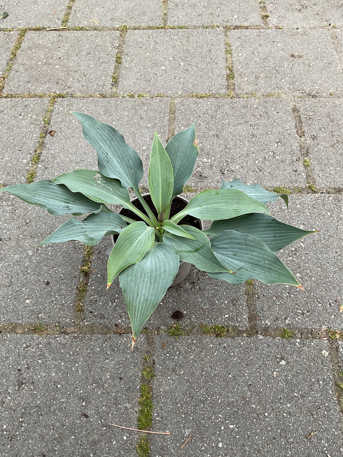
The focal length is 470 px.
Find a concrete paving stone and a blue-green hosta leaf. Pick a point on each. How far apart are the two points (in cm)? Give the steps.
Concrete paving stone: pixel (173, 301), depth ≈ 61.8 cm
Blue-green hosta leaf: pixel (261, 230), depth ≈ 51.1 cm
Difference in the image plane ≈ 13.4 cm
Depth difference = 61.8 - 51.1 = 10.7 cm
Distance = sqrt(difference in the image plane^2 + depth difference^2) = sqrt(13.4^2 + 10.7^2) = 17.1 cm
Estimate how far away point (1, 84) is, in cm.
84.4
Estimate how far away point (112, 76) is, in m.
0.854
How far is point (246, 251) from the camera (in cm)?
49.3
